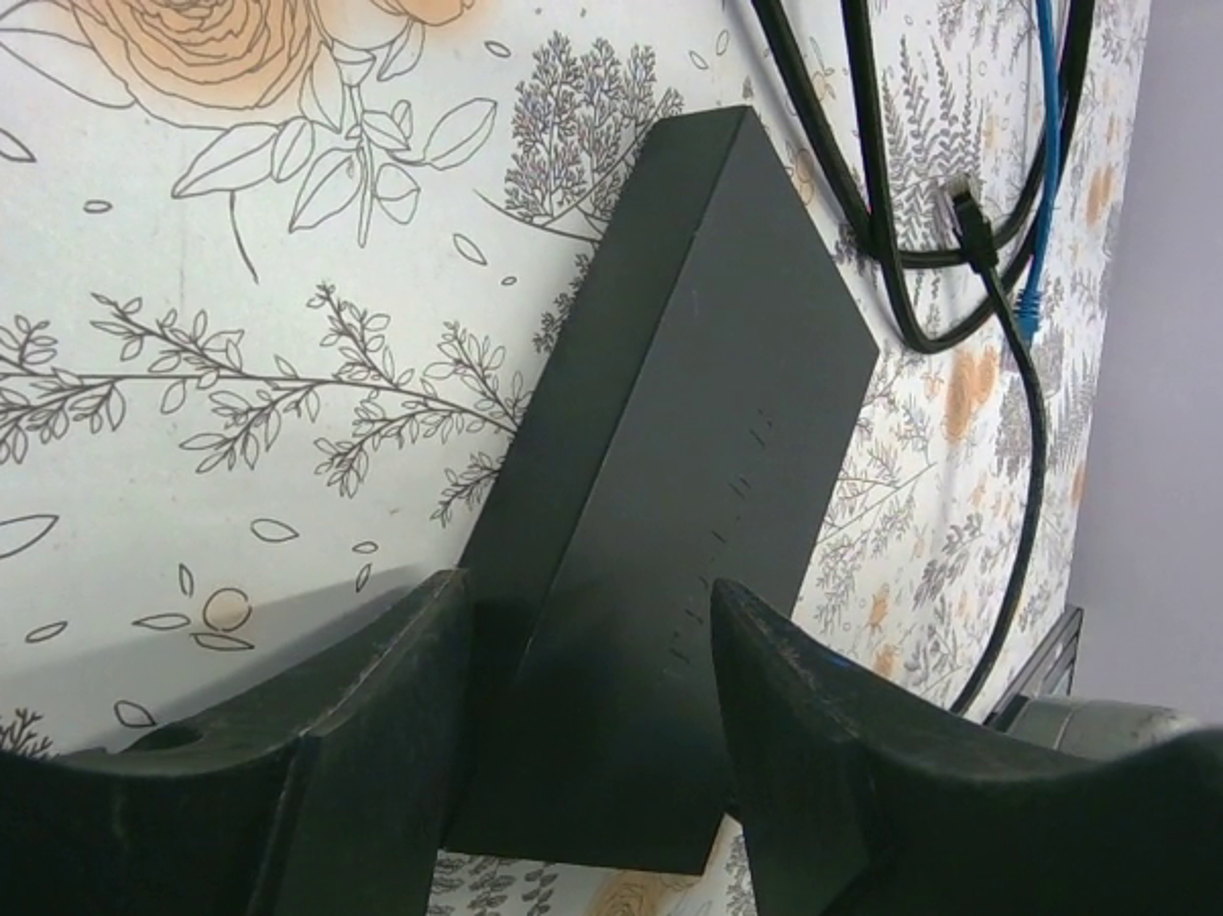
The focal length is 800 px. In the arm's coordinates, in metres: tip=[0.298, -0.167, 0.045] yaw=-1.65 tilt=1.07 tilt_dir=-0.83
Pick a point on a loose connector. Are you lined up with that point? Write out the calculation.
Loose connector: pixel (961, 202)
Spot straight below the gripper: (584, 591)
Offset right in the picture: about 0.245 m
Offset up in the picture: about 0.105 m
Picture right, in the arm's axes = (cos(yaw), sin(yaw)) = (cos(-1.65), sin(-1.65)) = (-0.079, -0.997)
Picture up, in the arm's axes = (-sin(yaw), cos(yaw)) = (0.997, -0.079)
Move = offset right * picture right + offset up * picture up = 0.245 * (-0.079, -0.997) + 0.105 * (0.997, -0.079) = (0.085, -0.253) m
New position = tip + move = (0.298, -0.167) + (0.085, -0.253) = (0.383, -0.420) m
Distance to move = sqrt(0.085^2 + (-0.253)^2) = 0.267 m
Lined up (within 0.02 m)? 0.267 >= 0.02, so no
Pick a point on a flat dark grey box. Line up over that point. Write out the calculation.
Flat dark grey box: pixel (664, 408)
Spot straight below the gripper: (584, 591)
Offset right in the picture: about 0.022 m
Offset up in the picture: about 0.033 m
Picture right, in the arm's axes = (cos(yaw), sin(yaw)) = (cos(-1.65), sin(-1.65)) = (-0.079, -0.997)
Picture up, in the arm's axes = (-sin(yaw), cos(yaw)) = (0.997, -0.079)
Move = offset right * picture right + offset up * picture up = 0.022 * (-0.079, -0.997) + 0.033 * (0.997, -0.079) = (0.031, -0.025) m
New position = tip + move = (0.298, -0.167) + (0.031, -0.025) = (0.329, -0.192) m
Distance to move = sqrt(0.031^2 + (-0.025)^2) = 0.040 m
Lined up to begin with (within 0.02 m)? 0.040 >= 0.02, so no
